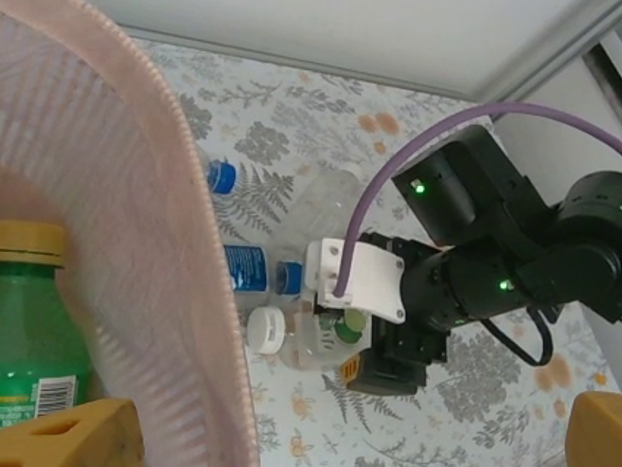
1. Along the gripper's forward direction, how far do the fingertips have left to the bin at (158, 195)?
11.5 centimetres
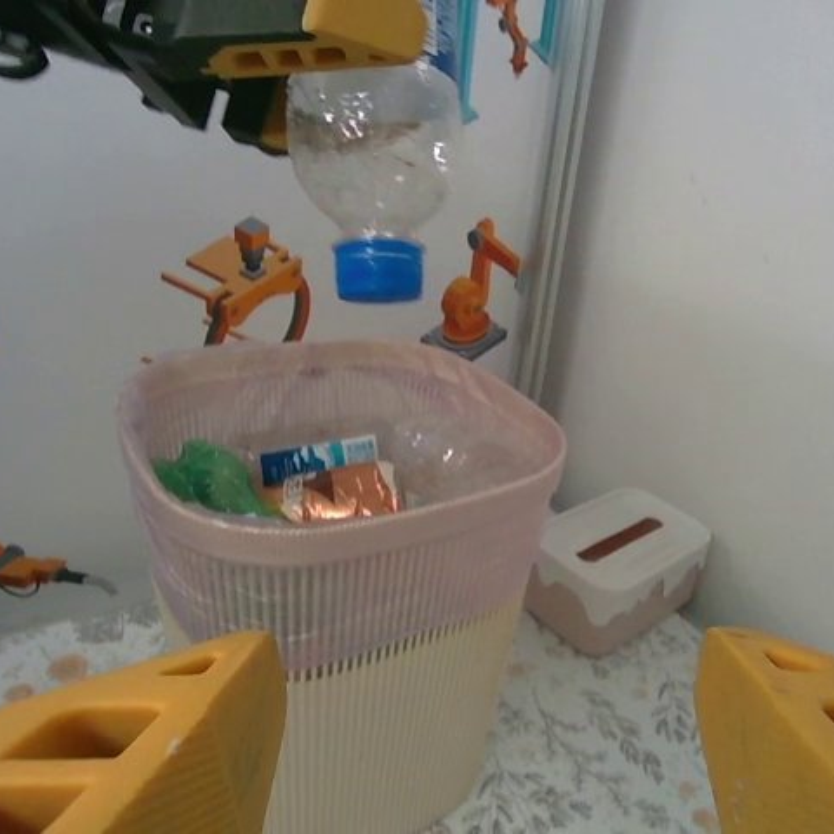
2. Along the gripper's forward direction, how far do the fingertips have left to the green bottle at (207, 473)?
28.3 centimetres
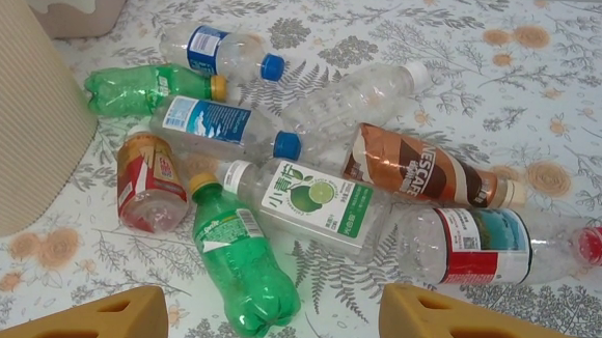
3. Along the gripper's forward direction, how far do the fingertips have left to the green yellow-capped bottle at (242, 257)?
20.1 centimetres
